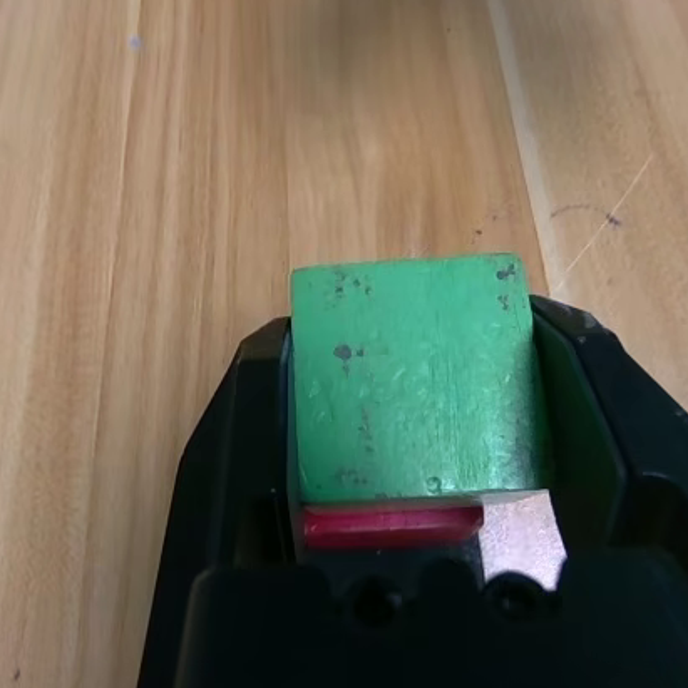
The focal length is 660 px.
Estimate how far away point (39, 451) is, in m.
0.19
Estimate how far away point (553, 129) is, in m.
0.23
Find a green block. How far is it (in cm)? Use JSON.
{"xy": [419, 405], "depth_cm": 11.1}
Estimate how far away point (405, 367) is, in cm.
11.4
